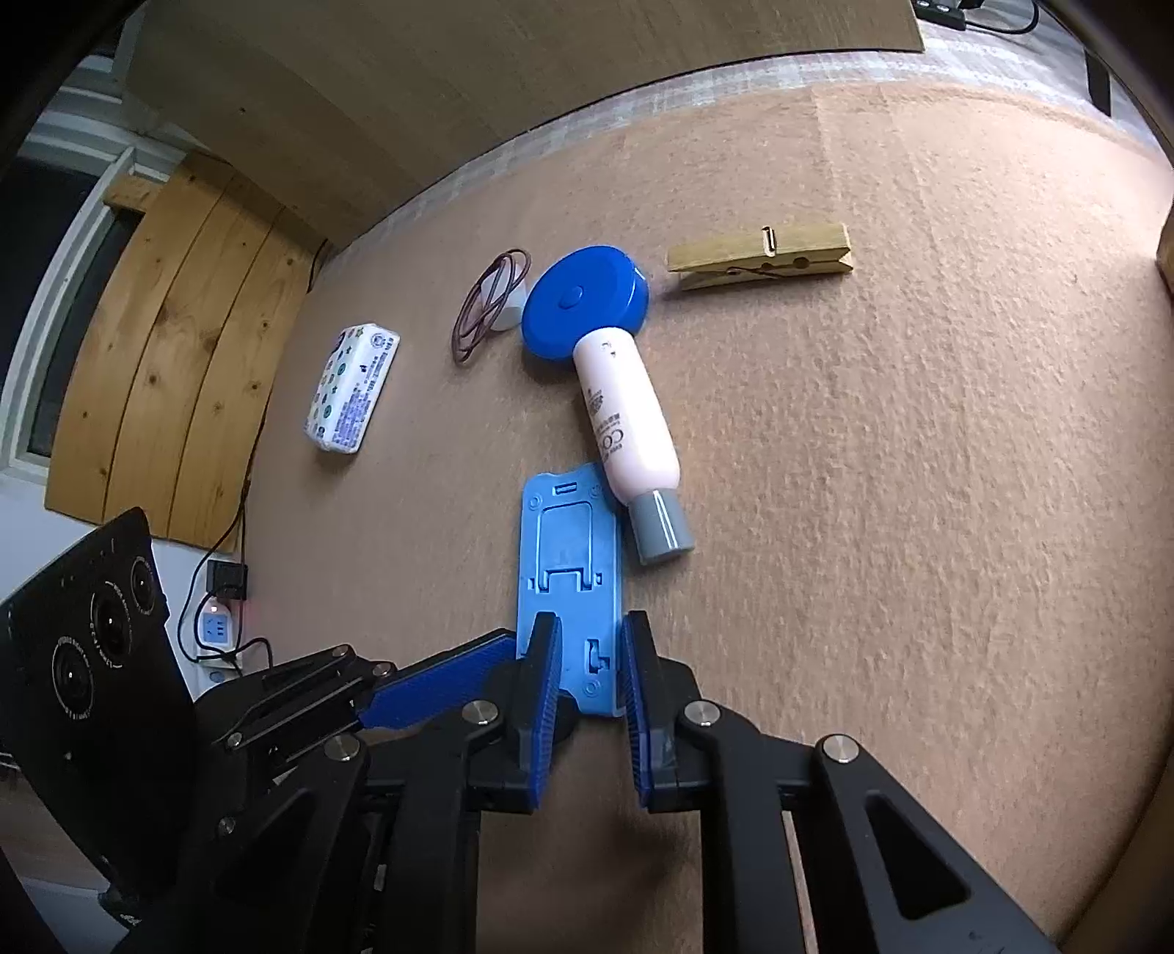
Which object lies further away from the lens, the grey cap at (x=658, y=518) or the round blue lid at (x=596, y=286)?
round blue lid
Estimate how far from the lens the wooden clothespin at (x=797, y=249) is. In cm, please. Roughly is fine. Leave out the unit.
11
